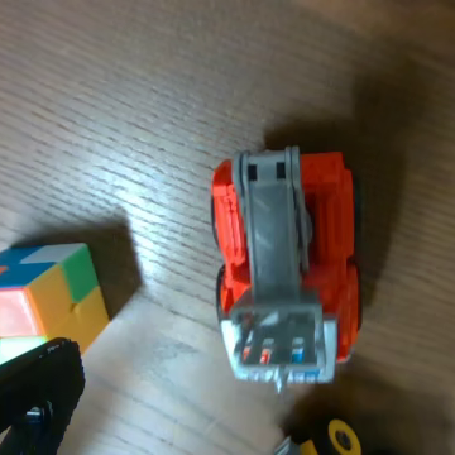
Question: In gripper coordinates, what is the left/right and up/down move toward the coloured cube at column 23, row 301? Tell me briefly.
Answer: Shift 4.1 inches to the left and 1.2 inches down.

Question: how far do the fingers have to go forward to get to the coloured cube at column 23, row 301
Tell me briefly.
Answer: It's 2.8 inches.

